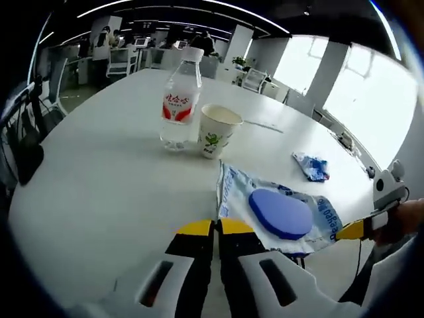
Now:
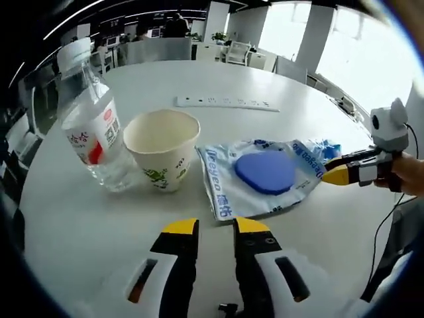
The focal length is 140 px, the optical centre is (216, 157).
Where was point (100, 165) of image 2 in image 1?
[180, 123]
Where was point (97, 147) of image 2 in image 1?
[187, 110]
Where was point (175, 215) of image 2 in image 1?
[214, 171]
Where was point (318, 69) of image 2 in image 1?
[325, 105]
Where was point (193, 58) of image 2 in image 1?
[214, 78]
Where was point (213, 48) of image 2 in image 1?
[232, 72]
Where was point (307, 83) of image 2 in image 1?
[313, 117]
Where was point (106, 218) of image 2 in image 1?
[160, 165]
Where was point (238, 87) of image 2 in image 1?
[254, 110]
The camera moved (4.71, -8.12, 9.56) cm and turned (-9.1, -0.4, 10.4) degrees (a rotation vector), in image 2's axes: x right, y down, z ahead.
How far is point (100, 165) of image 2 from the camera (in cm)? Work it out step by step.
Same point in image 1: (180, 123)
Lens distortion: too large to triangulate
Depth ≈ 10.1 cm
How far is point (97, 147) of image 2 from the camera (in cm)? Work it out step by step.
Same point in image 1: (187, 110)
Lens distortion: too large to triangulate
Depth ≈ 8.7 cm
